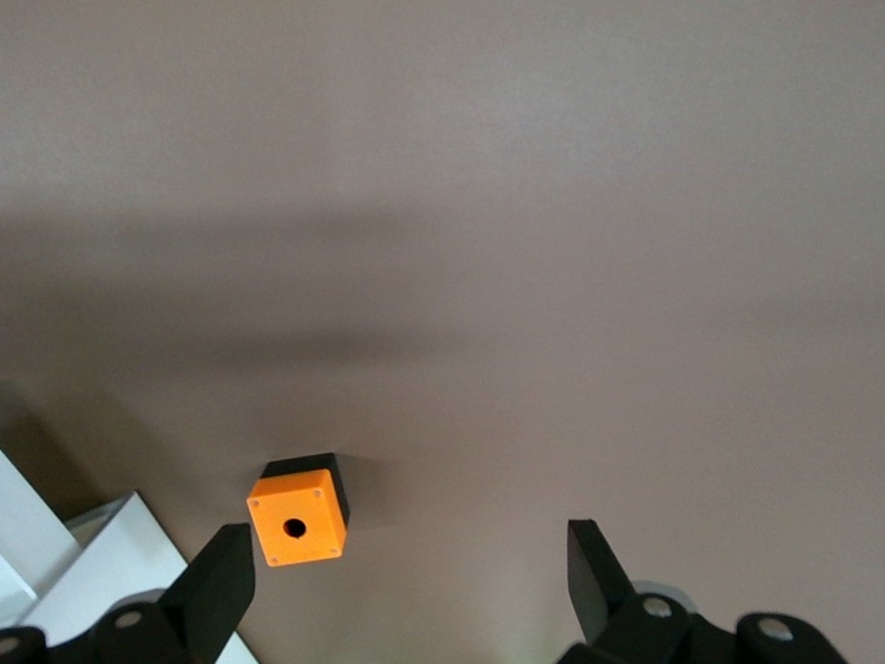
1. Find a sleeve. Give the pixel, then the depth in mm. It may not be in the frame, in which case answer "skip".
skip
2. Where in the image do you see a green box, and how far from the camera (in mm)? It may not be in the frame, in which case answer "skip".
skip
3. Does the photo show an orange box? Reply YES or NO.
YES
